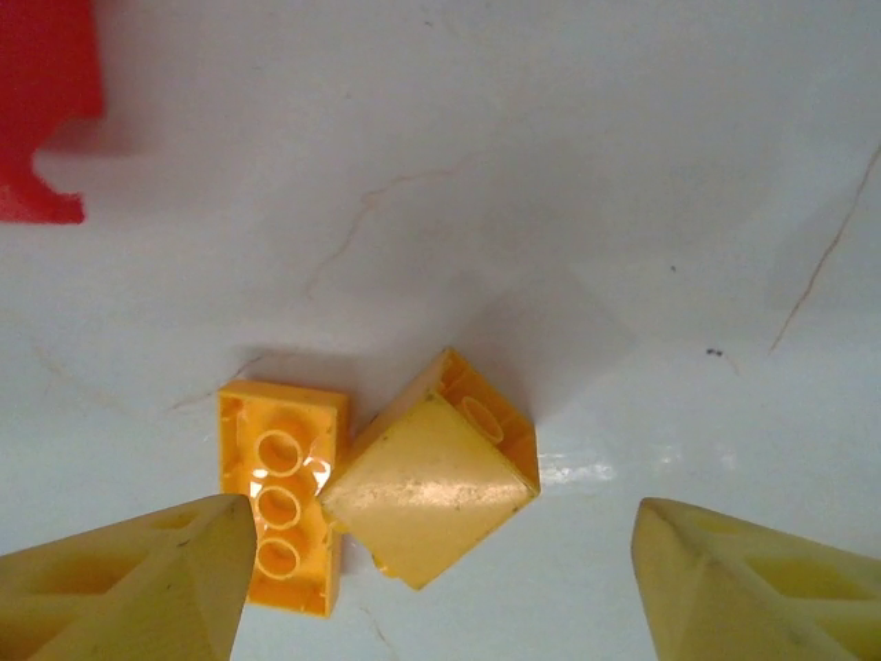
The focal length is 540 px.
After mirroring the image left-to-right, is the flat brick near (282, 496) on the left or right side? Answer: right
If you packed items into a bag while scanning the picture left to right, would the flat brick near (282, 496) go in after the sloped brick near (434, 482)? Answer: no
